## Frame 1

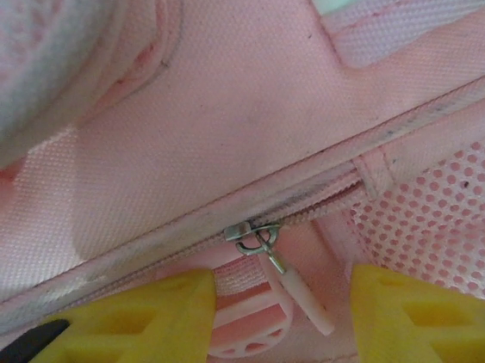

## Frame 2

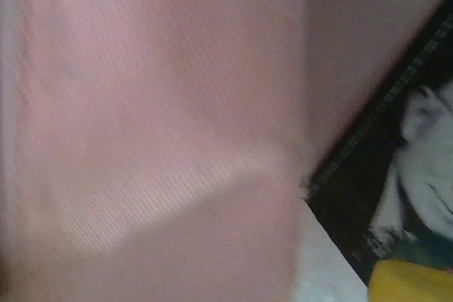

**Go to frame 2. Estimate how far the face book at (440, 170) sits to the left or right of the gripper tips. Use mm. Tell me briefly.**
Roughly 93 millimetres right for the face book at (440, 170).

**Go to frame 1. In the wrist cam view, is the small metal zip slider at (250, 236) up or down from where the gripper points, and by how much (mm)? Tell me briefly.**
The small metal zip slider at (250, 236) is 20 millimetres up.

